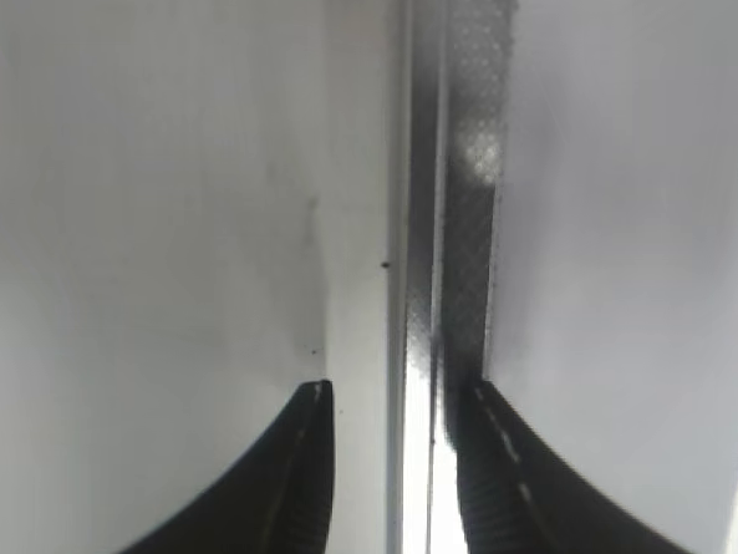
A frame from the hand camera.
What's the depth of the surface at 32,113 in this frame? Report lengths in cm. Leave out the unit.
11.8

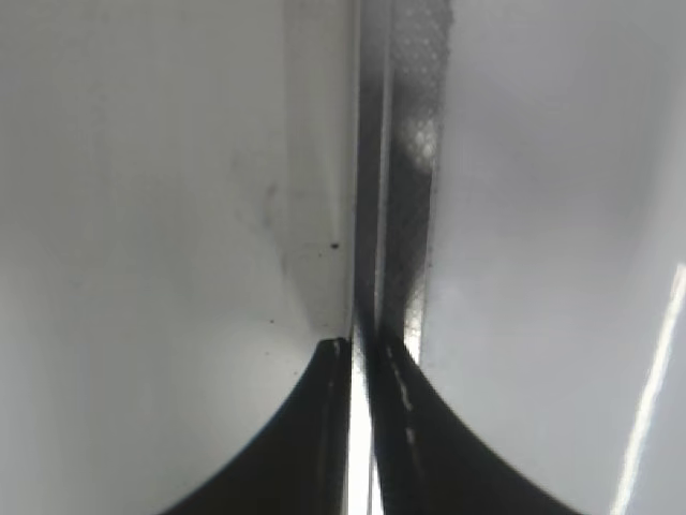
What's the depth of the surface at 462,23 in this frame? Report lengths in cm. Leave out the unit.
10.7

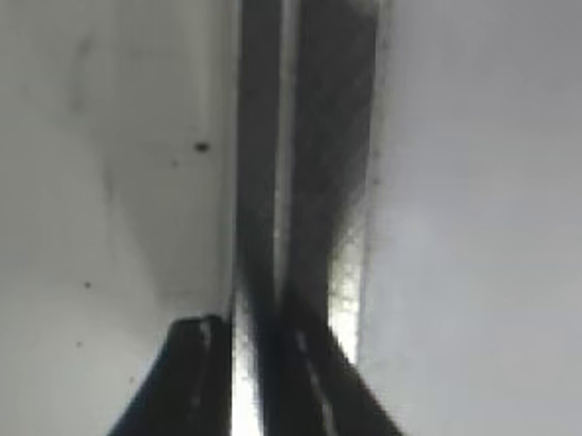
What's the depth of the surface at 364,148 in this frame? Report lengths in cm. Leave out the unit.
12.6

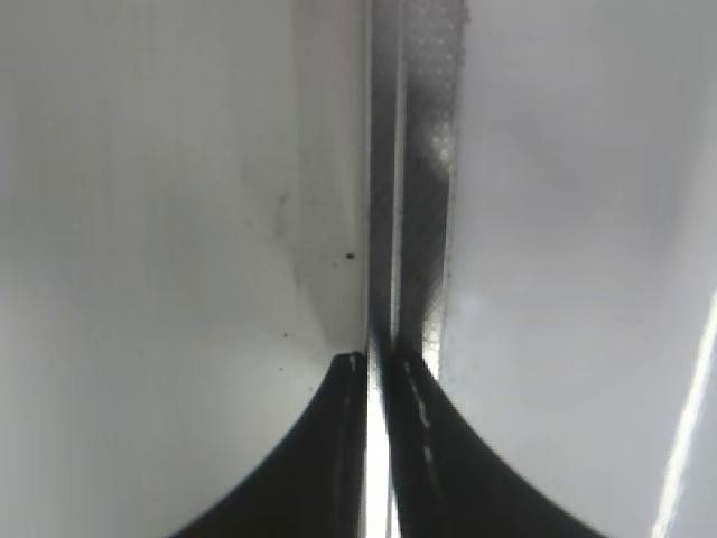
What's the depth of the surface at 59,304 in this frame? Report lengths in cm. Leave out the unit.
12.7

